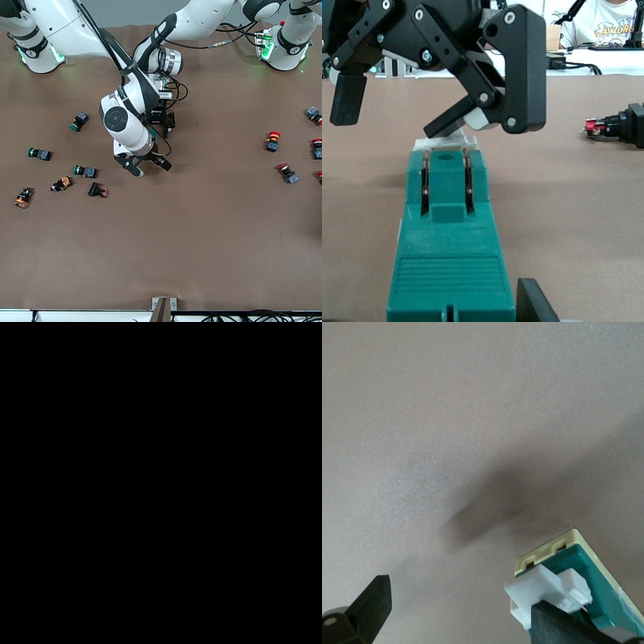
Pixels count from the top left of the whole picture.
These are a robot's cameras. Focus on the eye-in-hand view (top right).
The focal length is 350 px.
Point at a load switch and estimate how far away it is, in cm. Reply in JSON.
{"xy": [449, 262], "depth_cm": 13.8}
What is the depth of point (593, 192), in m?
0.255
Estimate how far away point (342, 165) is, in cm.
30.7
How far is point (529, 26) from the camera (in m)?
0.167
